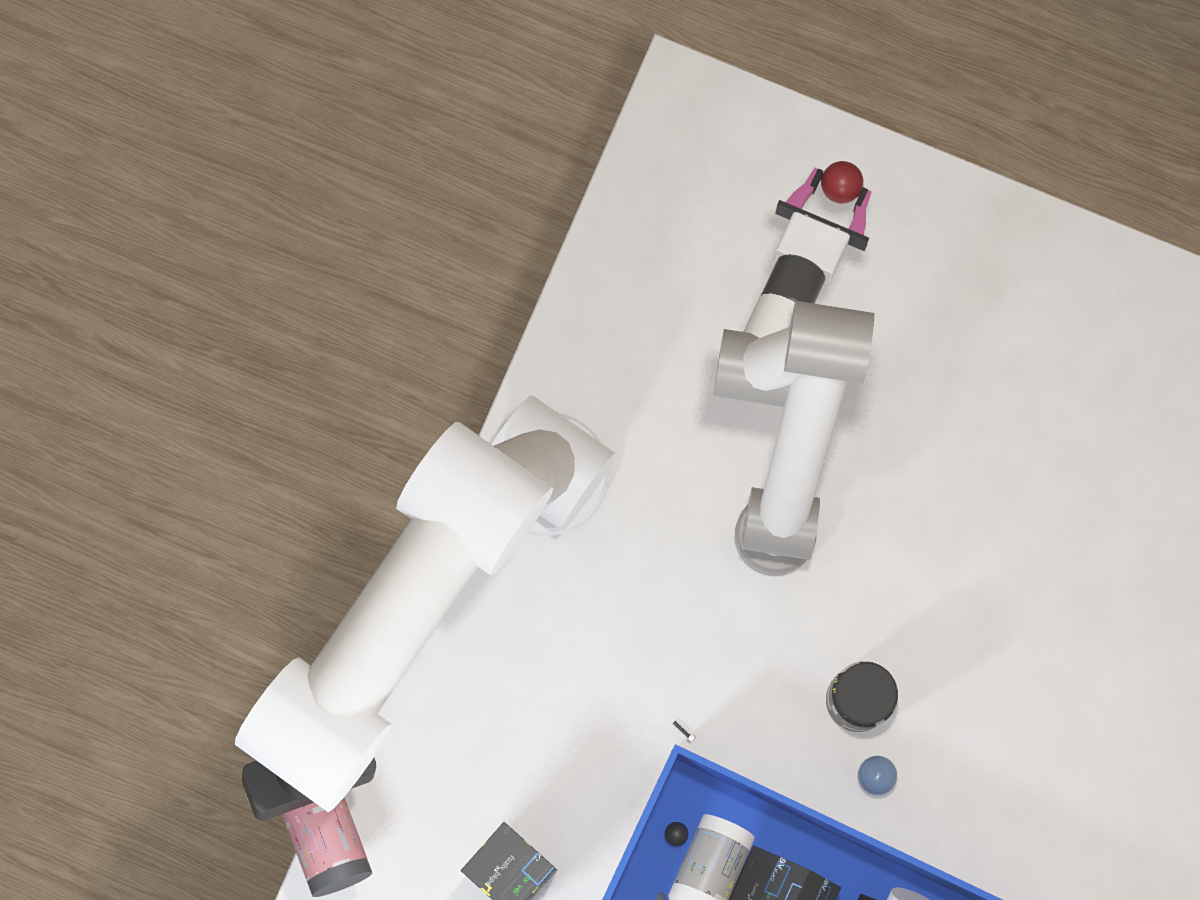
distance the ball at (877, 775) to the box at (508, 867):
0.43 metres
distance camera to the spot at pixel (783, 895):
2.77 metres
sensor-to-box at (508, 867) distance:
2.68 metres
more remote of the spot at pixel (676, 882) and the spot at pixel (39, 331):
the spot at pixel (39, 331)
the jar at (862, 696) observed depth:
2.80 metres
depth reading for the spot at pixel (421, 297):
3.79 metres
